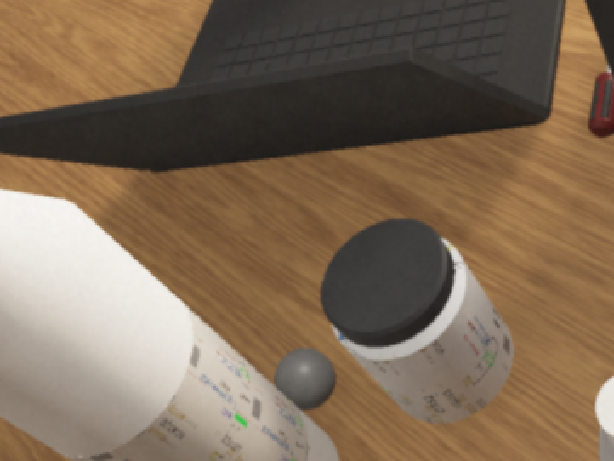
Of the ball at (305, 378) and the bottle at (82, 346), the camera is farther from the ball.
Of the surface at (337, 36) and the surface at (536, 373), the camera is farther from the surface at (337, 36).
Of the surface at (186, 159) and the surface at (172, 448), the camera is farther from the surface at (186, 159).
